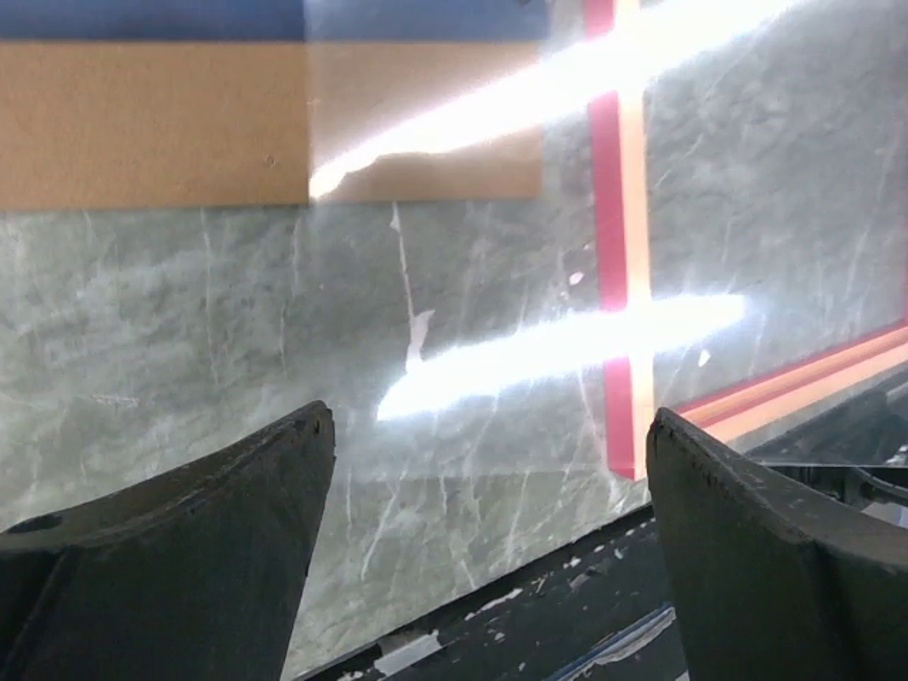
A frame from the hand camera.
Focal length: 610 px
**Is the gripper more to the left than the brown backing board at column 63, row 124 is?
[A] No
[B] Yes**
[A]

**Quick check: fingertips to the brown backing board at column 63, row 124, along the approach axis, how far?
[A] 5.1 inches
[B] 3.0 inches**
[B]

